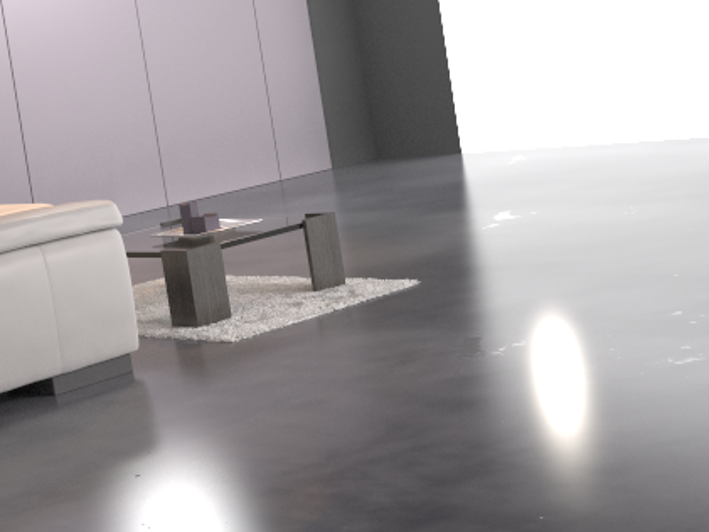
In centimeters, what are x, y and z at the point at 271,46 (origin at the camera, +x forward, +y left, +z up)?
(1043, 58, 155)

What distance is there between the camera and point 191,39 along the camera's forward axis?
9.94 metres

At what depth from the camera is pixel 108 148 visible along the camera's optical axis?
31.2ft

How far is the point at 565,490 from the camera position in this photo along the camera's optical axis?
9.50ft

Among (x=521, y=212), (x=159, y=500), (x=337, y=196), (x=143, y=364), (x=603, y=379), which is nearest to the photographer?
(x=159, y=500)

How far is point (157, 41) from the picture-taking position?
32.0ft

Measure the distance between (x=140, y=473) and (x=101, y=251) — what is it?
1192 mm

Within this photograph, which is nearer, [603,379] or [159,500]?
[159,500]

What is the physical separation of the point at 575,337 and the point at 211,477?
4.18 ft

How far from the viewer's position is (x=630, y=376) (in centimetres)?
367

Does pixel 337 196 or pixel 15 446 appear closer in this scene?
pixel 15 446

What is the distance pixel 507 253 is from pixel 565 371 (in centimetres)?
201

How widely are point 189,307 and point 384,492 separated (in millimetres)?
2188

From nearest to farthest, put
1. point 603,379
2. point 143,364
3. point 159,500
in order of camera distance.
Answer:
point 159,500
point 603,379
point 143,364

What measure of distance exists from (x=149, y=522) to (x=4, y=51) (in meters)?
6.41

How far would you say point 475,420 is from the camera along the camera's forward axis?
348 cm

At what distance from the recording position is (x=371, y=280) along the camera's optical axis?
556 cm

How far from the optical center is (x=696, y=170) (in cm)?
749

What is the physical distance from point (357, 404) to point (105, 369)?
1073 mm

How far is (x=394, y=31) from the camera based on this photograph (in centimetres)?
1074

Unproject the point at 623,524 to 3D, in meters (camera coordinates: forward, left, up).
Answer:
(2.67, -0.46, -0.44)

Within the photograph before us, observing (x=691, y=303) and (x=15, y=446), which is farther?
(x=691, y=303)

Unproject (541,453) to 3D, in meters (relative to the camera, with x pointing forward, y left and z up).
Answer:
(3.15, -0.38, -0.38)
